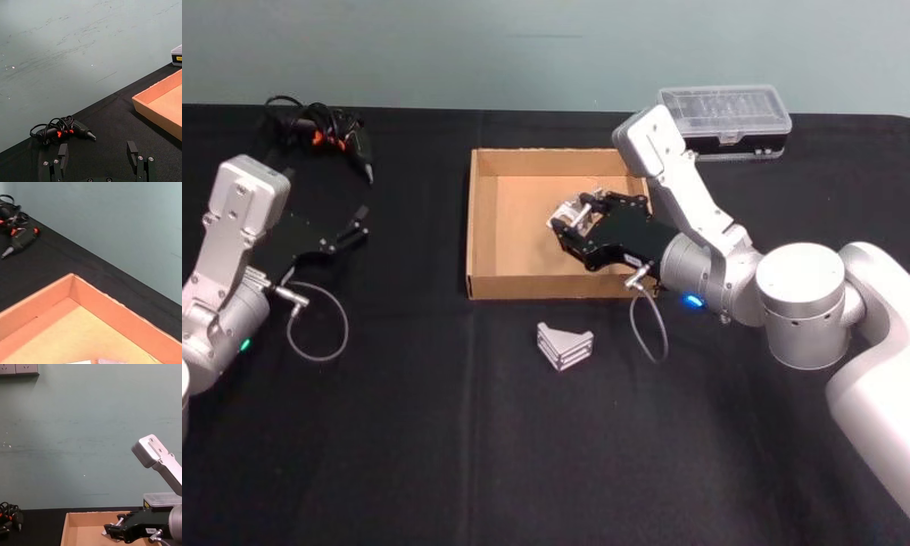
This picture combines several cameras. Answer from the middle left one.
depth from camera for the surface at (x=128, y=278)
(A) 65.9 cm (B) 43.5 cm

B

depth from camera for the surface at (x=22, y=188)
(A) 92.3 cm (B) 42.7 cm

A

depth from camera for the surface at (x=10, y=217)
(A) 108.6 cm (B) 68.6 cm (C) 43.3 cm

C

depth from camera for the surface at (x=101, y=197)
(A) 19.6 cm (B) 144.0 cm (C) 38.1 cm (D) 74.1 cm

D

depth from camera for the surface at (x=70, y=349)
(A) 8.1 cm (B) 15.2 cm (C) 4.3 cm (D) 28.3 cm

D

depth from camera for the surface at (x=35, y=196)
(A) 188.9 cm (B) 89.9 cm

B

